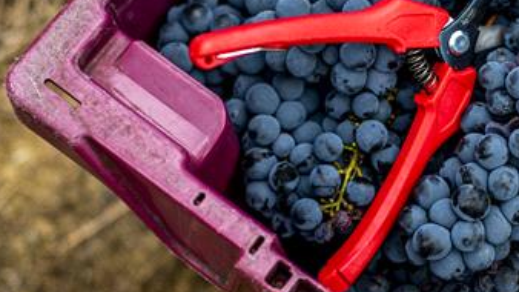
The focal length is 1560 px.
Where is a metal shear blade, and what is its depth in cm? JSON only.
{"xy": [472, 20], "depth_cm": 73.7}
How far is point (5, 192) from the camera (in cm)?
98.9
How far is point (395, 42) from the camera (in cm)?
71.0
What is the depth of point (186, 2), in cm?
79.2
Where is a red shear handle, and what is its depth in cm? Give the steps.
Location: (327, 28)
Edge pixels: (189, 46), (447, 19)
Size in pixels = √((447 - 189)² + (46 - 19)²) = 259 px
True size ≈ 11.8 cm
Distance from the camera = focal length · true size / size in pixels = 1560 · 11.8 / 259 = 71.1 cm
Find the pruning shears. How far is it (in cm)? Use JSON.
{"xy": [426, 63], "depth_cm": 72.9}
